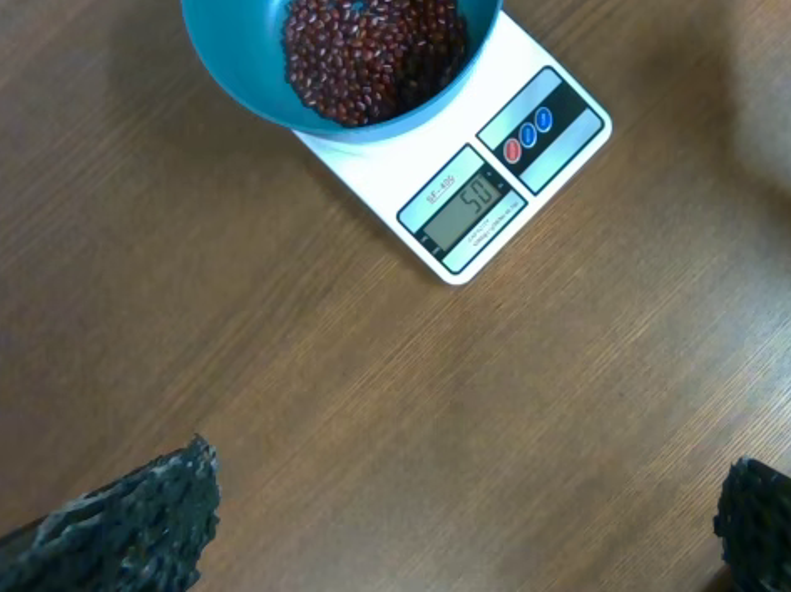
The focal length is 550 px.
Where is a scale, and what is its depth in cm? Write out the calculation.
Position in the image: (455, 181)
Edges: (376, 214), (541, 48)
Apparent size = √((541 - 376)² + (214 - 48)²) = 234 px
Actual size ≈ 15.3 cm
Depth = focal length × actual size / apparent size = 550 × 15.3 / 234 = 36.0 cm
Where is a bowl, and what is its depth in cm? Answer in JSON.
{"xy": [233, 17], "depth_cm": 30.5}
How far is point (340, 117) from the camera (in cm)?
33.4
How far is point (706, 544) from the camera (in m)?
0.348
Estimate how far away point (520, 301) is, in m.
0.363
